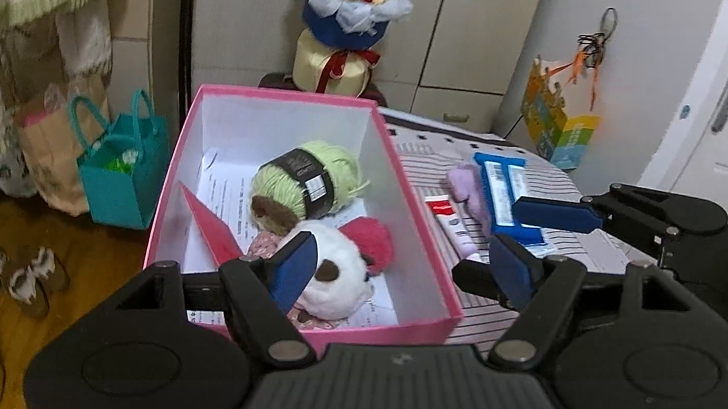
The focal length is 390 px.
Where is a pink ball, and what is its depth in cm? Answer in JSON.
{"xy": [372, 238], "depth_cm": 35.6}
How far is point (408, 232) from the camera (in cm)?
32.6
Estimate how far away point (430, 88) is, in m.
1.263
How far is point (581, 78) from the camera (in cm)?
93.9
